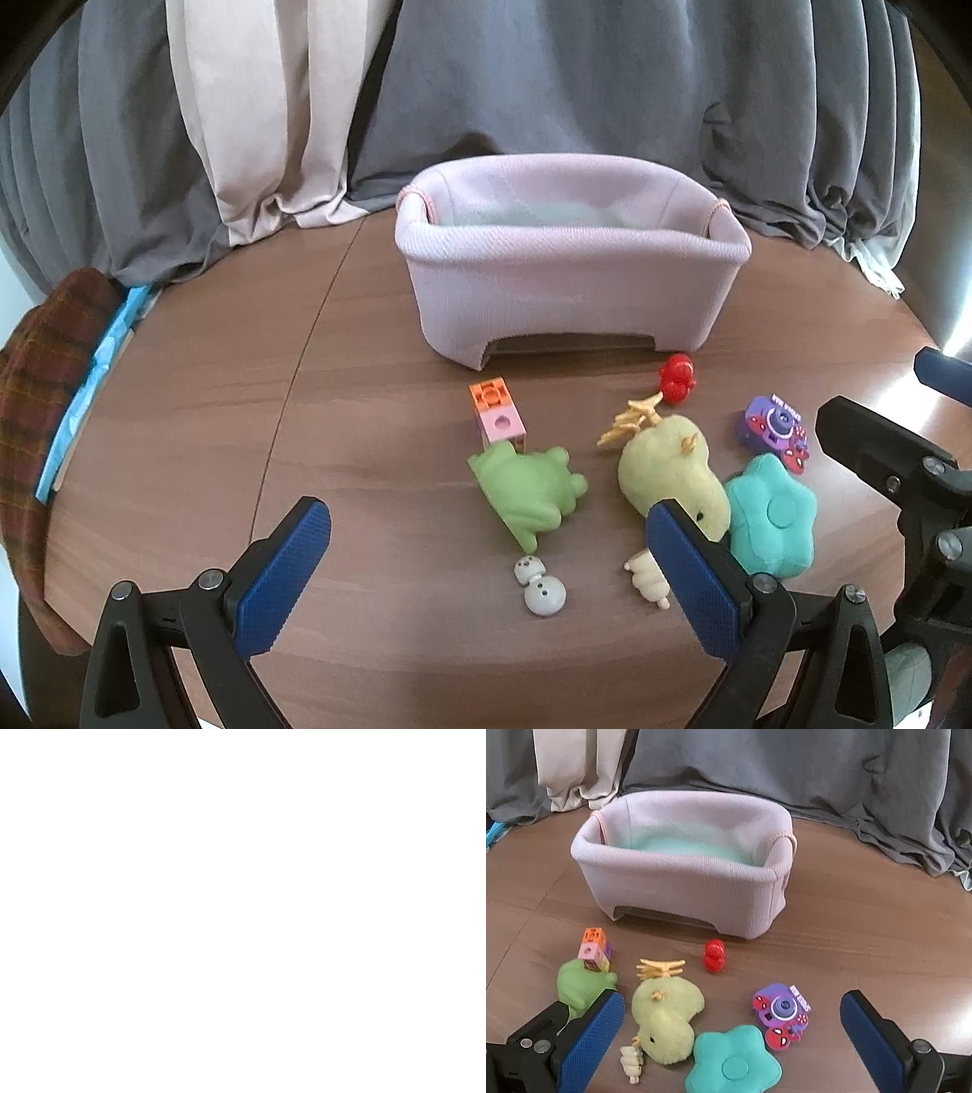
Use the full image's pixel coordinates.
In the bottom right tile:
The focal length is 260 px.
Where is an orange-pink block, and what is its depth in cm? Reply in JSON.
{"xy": [594, 947], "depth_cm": 23.1}
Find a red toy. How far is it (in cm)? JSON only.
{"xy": [714, 955], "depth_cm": 25.1}
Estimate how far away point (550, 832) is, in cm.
46.9
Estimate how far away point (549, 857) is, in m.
0.402
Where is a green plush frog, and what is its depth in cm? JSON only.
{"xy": [582, 983], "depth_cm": 19.9}
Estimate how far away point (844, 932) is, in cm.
31.3
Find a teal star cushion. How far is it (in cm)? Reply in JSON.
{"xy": [734, 1069], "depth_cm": 17.8}
